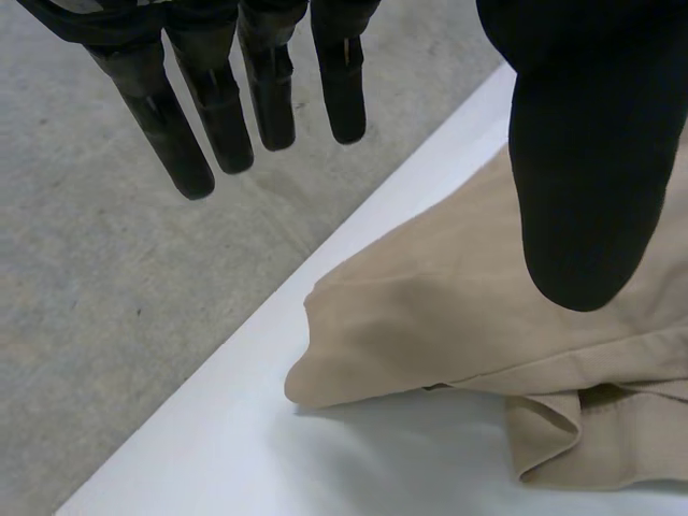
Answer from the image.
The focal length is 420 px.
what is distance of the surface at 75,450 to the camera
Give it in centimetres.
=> Roughly 46.0 centimetres.
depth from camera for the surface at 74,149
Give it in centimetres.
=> Roughly 46.4 centimetres.
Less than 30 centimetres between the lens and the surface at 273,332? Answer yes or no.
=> No.
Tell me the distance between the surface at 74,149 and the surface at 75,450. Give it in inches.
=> Roughly 13.1 inches.
